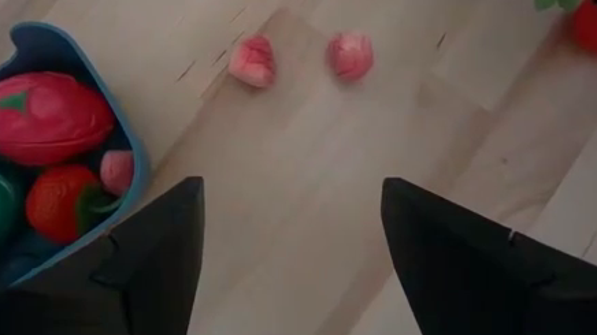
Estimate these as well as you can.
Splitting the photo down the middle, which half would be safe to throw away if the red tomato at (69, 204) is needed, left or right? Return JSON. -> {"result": "right"}
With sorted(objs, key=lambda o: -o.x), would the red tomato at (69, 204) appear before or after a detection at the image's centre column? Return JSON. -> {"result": "after"}
